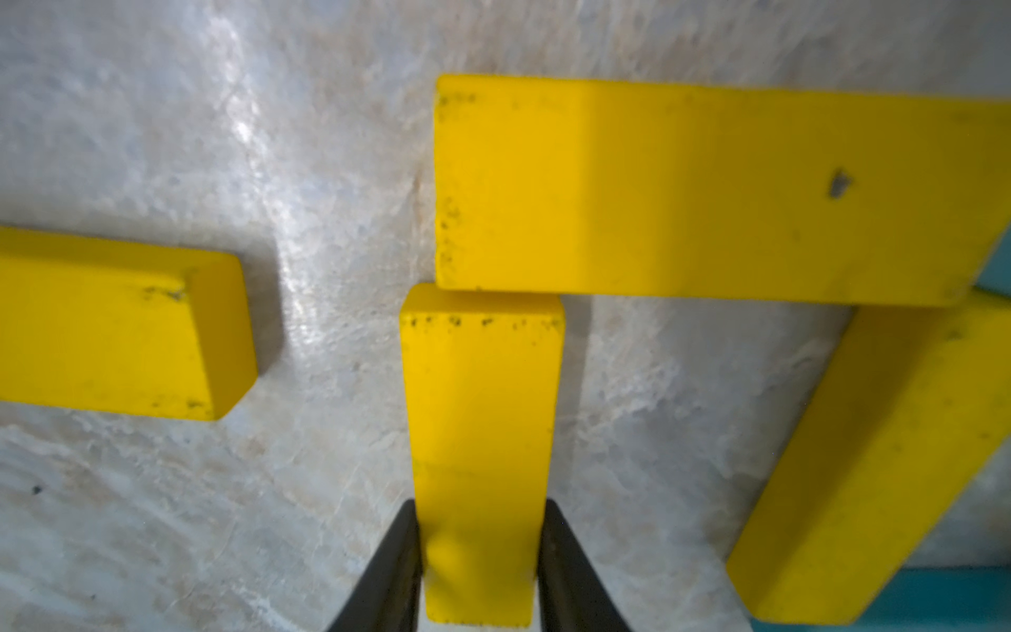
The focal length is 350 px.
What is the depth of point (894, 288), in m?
0.06
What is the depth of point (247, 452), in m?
0.09
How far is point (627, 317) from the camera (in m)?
0.08
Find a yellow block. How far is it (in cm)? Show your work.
Position in the image: (128, 334)
Edges: (116, 412), (134, 243)
Size in pixels = sqrt((134 - 116)**2 + (412 - 243)**2) = 170 px
Real size ~ 3.1 cm
Distance = focal length * real size / size in pixels = 350 * 3.1 / 170 = 6.4 cm
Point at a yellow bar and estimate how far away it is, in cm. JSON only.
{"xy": [605, 187], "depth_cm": 5.5}
